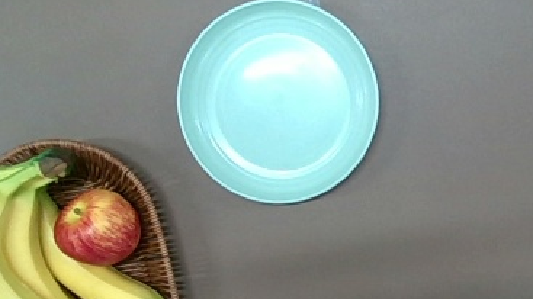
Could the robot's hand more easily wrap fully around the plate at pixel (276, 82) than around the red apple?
no
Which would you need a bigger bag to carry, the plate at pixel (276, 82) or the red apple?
the plate
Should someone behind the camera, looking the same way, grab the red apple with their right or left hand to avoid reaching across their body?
left
